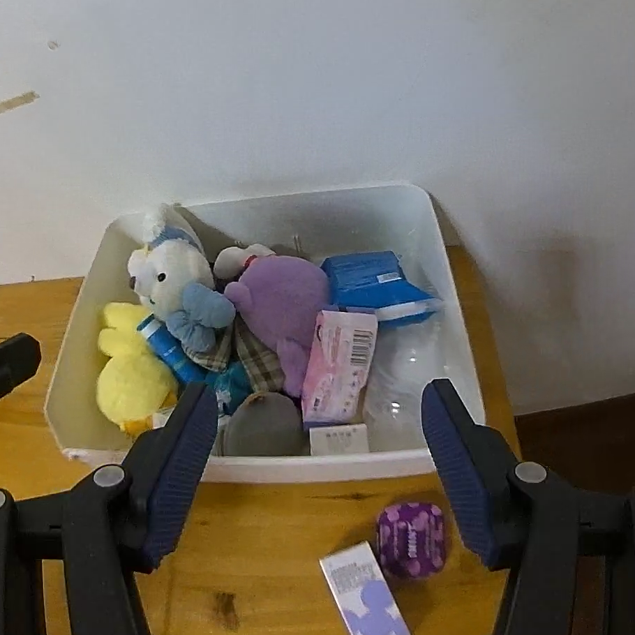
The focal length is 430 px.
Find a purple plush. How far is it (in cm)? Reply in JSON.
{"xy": [278, 296], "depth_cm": 32.7}
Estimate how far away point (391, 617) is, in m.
0.211
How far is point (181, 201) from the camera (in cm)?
39.2
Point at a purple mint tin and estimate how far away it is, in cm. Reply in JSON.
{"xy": [410, 529], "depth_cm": 25.2}
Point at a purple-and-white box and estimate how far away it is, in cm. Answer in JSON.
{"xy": [368, 608], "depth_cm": 21.7}
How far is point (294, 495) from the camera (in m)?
0.294
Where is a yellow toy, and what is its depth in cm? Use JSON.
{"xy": [135, 382], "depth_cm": 31.8}
